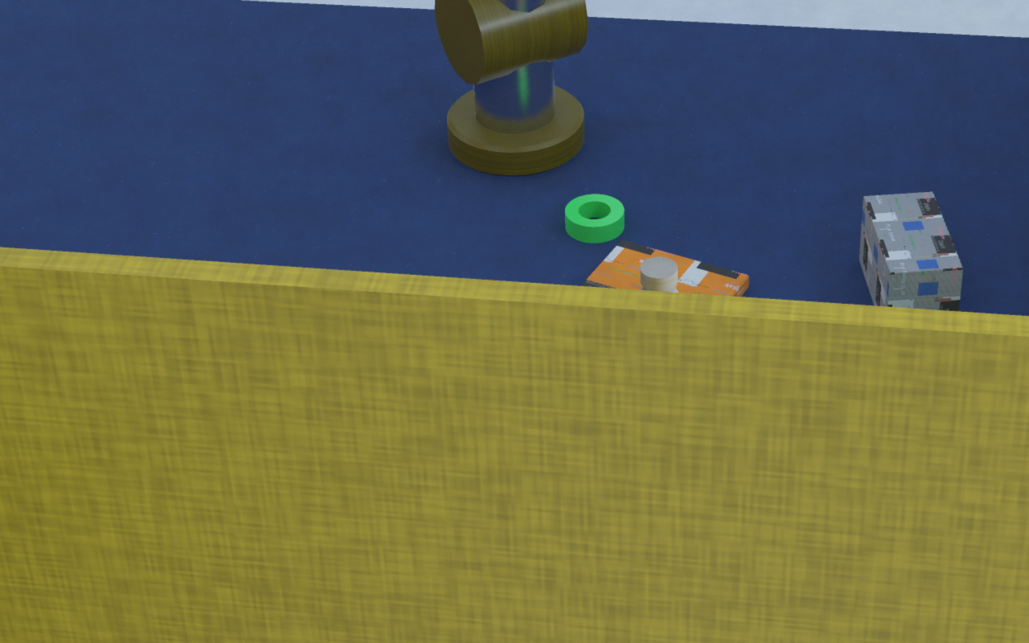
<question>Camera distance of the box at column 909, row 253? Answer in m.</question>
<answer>1.96</answer>
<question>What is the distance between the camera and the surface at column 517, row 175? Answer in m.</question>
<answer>2.22</answer>
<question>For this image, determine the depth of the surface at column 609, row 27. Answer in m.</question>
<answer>2.46</answer>
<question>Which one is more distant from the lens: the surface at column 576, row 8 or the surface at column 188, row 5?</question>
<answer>surface at column 188, row 5</answer>
